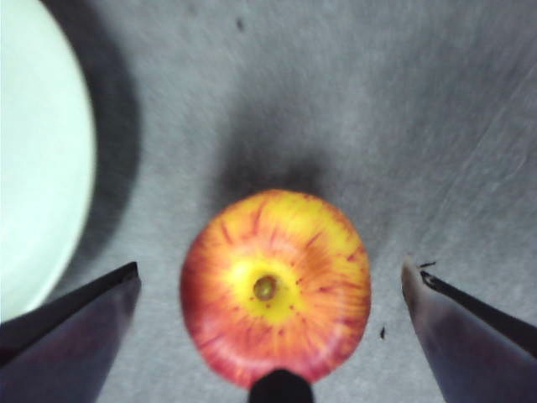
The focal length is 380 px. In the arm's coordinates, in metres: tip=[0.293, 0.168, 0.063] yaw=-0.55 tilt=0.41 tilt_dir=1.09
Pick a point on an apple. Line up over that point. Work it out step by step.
Apple: pixel (275, 286)
Spot straight below the gripper: (274, 273)
Offset right in the image: about 0.001 m
Offset up in the image: about -0.003 m
Image right, in the arm's axes = (cos(yaw), sin(yaw)) = (cos(-0.55), sin(-0.55)) = (0.853, -0.523)
Image up, in the arm's axes = (-sin(yaw), cos(yaw)) = (0.523, 0.853)
Move = offset right * image right + offset up * image up = 0.001 * (0.853, -0.523) + (-0.003) * (0.523, 0.853) = (-0.001, -0.003) m
Goal = tip + move = (0.293, 0.168) + (-0.001, -0.003) = (0.292, 0.165) m
Length of the move = sqrt((-0.001)^2 + (-0.003)^2) = 0.003 m
Lined up to begin with (within 0.02 m)? 0.003 < 0.02, so yes
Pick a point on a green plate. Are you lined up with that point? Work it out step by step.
Green plate: pixel (38, 185)
Spot straight below the gripper: (274, 273)
Offset right in the image: about -0.114 m
Offset up in the image: about 0.033 m
Image right, in the arm's axes = (cos(yaw), sin(yaw)) = (cos(-0.55), sin(-0.55)) = (0.853, -0.523)
Image up, in the arm's axes = (-sin(yaw), cos(yaw)) = (0.523, 0.853)
Move = offset right * image right + offset up * image up = -0.114 * (0.853, -0.523) + 0.033 * (0.523, 0.853) = (-0.080, 0.088) m
Goal = tip + move = (0.293, 0.168) + (-0.080, 0.088) = (0.213, 0.256) m
Length of the move = sqrt((-0.080)^2 + 0.088^2) = 0.119 m
Lined up (within 0.02 m)? 0.119 >= 0.02, so no
